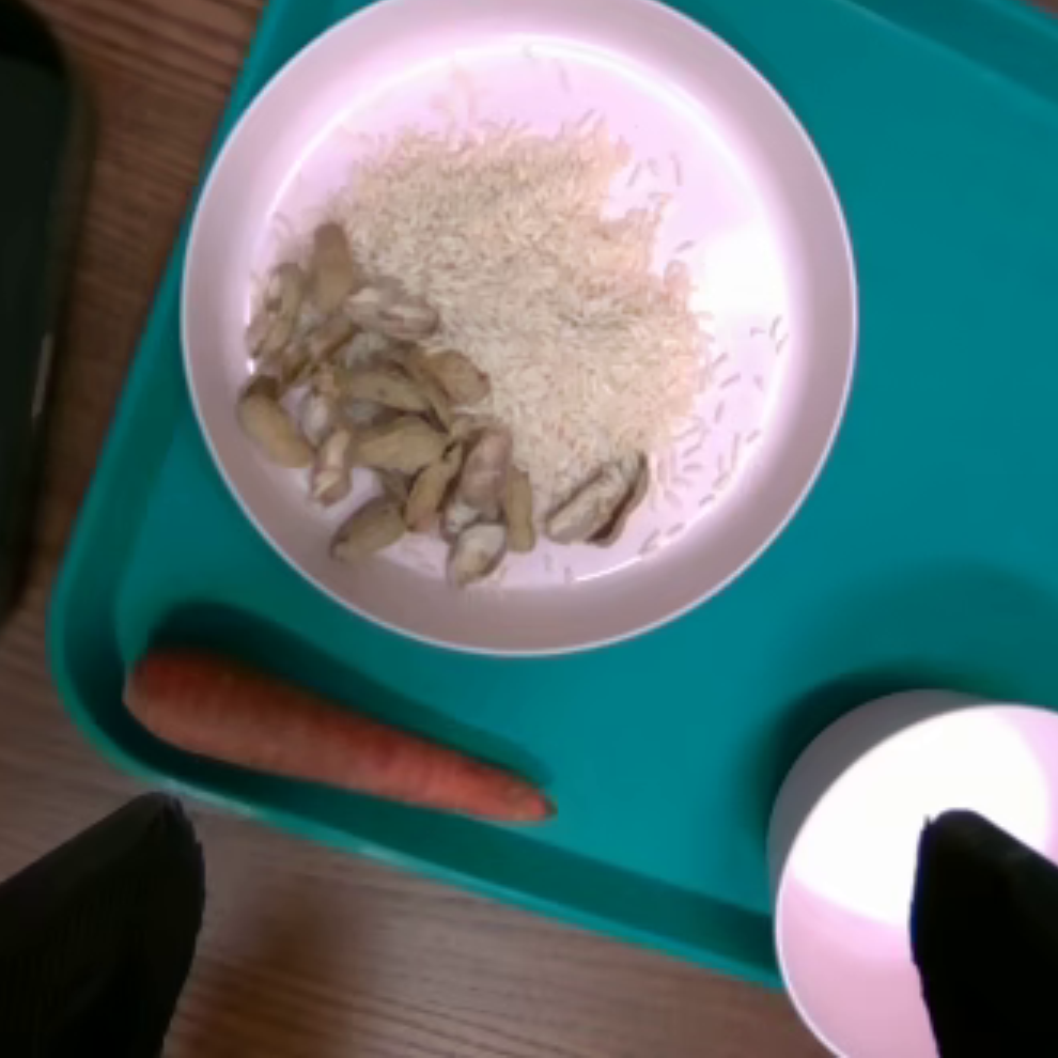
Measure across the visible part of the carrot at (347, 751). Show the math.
Actual size ≈ 12.6 cm
Edges: (129, 679), (543, 816)
Size in pixels = √((543 − 129)² + (816 − 679)²) = 436 px
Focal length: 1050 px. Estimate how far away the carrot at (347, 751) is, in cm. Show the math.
Depth = focal length × actual size ÷ size in pixels = 1050 × 12.6 ÷ 436 = 30.3 cm
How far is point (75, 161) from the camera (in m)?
0.270
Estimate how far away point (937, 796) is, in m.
0.339
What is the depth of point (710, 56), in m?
0.284
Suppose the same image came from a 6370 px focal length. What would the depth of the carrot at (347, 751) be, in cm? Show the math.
Depth = focal length × actual size ÷ size in pixels = 6370 × 12.6 ÷ 436 = 184.1 cm
